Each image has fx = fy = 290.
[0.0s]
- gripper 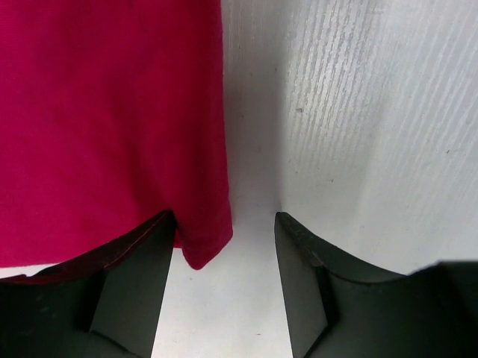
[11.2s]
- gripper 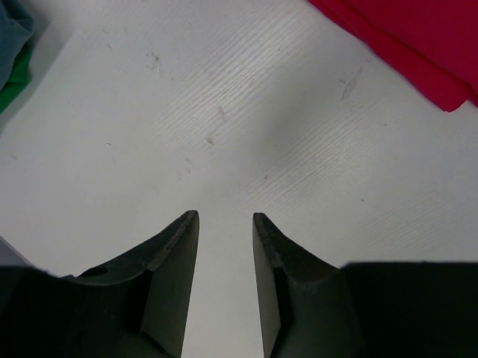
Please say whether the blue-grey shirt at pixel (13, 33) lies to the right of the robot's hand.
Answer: No
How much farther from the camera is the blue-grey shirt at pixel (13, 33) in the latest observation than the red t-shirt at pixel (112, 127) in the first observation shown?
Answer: 8.7 cm
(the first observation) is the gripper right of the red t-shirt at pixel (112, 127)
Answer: Yes
